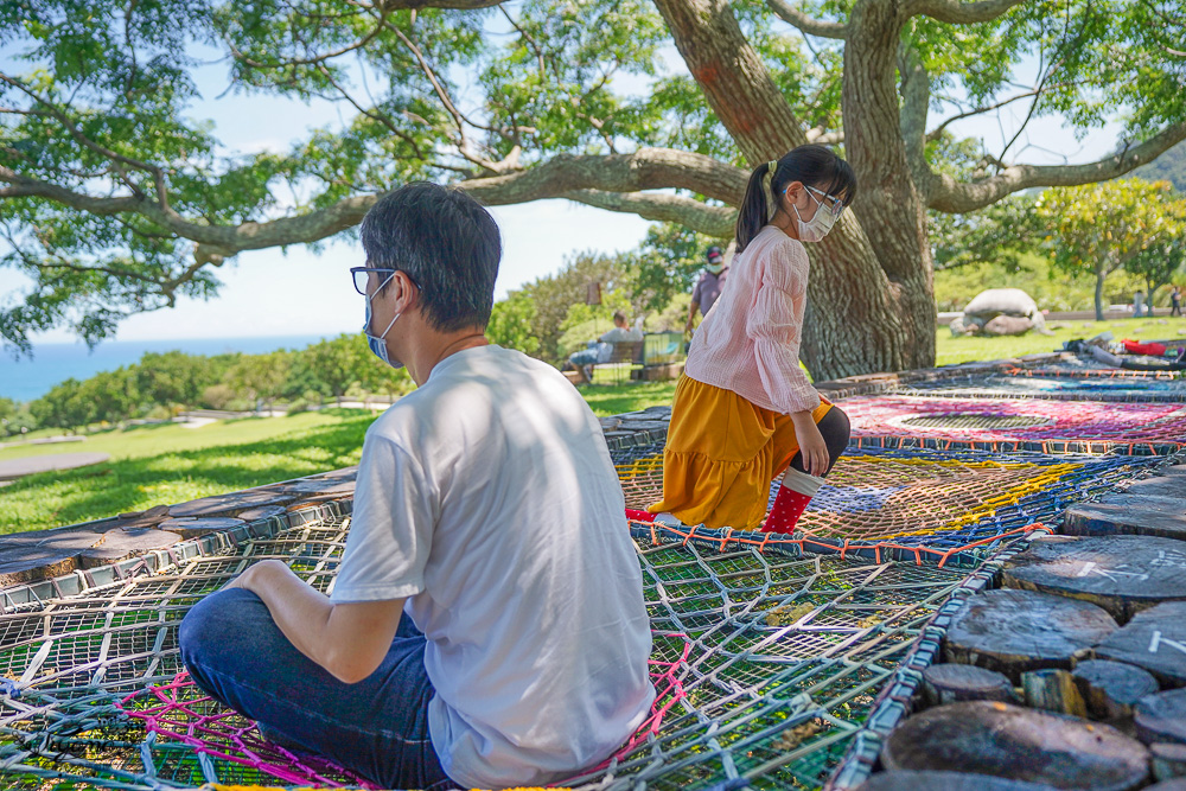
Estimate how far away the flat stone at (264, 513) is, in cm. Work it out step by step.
Edges: (237, 517), (286, 508)
True size ~ 19.0 cm
Size in pixels = sqrt((286 - 237)**2 + (517 - 508)**2) = 50 px
Focal length ~ 810 px
Depth = focal length * true size / size in pixels = 810 * 19.0 / 50 = 307.8 cm
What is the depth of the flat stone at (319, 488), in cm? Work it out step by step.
Edges: (284, 488), (354, 488)
True size ~ 31.3 cm
Size in pixels = 354 - 284 = 70 px
Depth = focal length * true size / size in pixels = 810 * 31.3 / 70 = 362.2 cm
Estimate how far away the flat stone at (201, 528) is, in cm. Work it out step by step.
Edges: (158, 525), (243, 524)
True size ~ 30.9 cm
Size in pixels = sqrt((243 - 158)**2 + (525 - 524)**2) = 85 px
Depth = focal length * true size / size in pixels = 810 * 30.9 / 85 = 294.5 cm
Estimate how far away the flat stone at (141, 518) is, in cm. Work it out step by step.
Edges: (119, 526), (168, 505)
True size ~ 20.7 cm
Size in pixels = sqrt((168 - 119)**2 + (526 - 505)**2) = 53 px
Depth = focal length * true size / size in pixels = 810 * 20.7 / 53 = 316.4 cm
